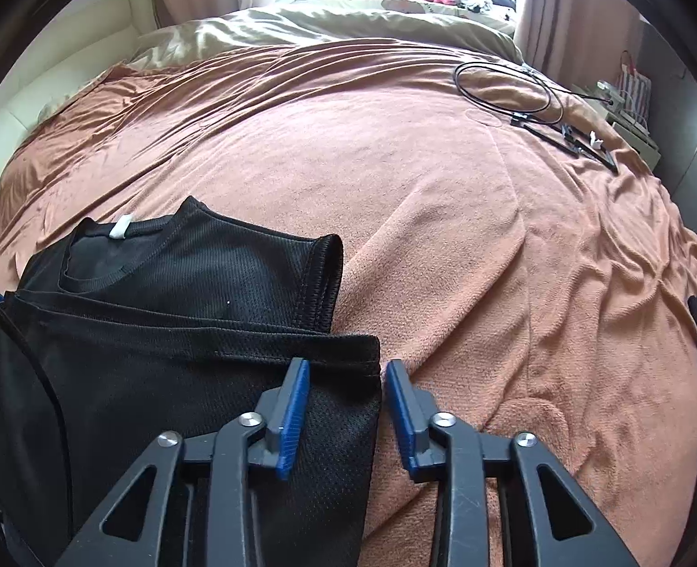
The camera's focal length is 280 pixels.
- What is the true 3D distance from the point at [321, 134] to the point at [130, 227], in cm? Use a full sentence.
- The distance from the point at [321, 134] to the point at [130, 227] is 21.3 centimetres.
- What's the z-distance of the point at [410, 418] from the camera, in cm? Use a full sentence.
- The camera sees the point at [410, 418] at a depth of 8.0 centimetres.
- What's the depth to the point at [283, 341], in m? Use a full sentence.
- Relative to the camera, the point at [283, 341] sits at a depth of 0.127 metres.
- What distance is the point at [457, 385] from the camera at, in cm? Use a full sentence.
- Looking through the camera, the point at [457, 385] is about 13.0 centimetres away.
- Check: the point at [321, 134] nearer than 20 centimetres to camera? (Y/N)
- N
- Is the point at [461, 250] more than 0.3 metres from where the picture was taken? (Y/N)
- N
